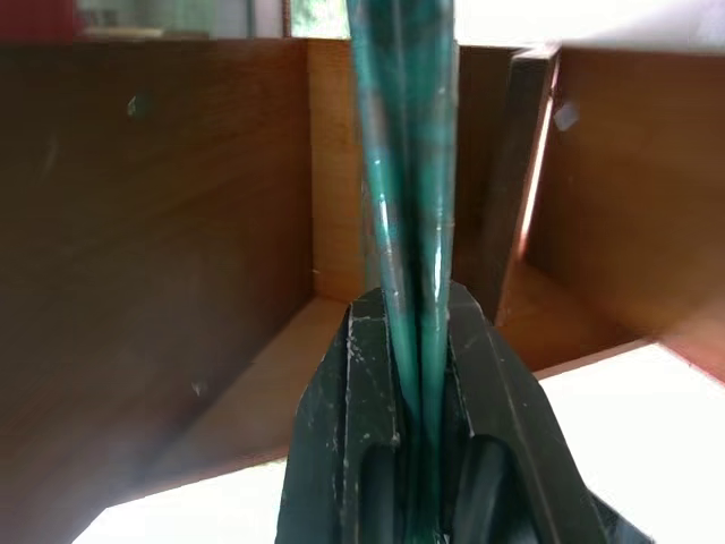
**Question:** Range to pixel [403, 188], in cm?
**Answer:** The depth is 6.8 centimeters.

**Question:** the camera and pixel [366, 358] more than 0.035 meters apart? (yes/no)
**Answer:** yes

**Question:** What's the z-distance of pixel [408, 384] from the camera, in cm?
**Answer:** Around 6.8 centimeters.

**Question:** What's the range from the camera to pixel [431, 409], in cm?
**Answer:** I'd estimate 6.8 centimeters.

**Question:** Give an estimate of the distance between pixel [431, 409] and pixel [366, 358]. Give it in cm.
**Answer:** The distance is about 1.2 centimeters.

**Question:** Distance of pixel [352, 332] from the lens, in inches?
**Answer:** Close to 2.9 inches.

